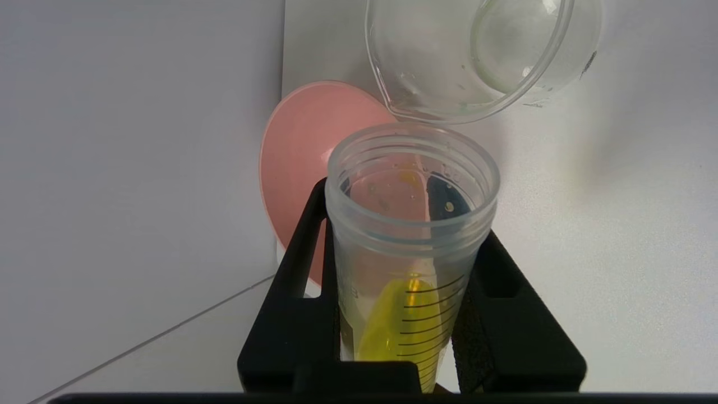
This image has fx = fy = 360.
what is distance of the pink bowl at pixel (303, 146) to the camera
Roughly is fine.
Answer: 12 in.
how far away is point (569, 333) from the camera in this shot
Roughly is fine.
Answer: 10 in.
I want to know how far point (699, 35) is from the camera. Roughly is fine.
Answer: 7 in.
Find the real distance, not the image one, between the pink bowl at pixel (303, 146) and point (65, 136). Roughly is fine.
Answer: 6 in.
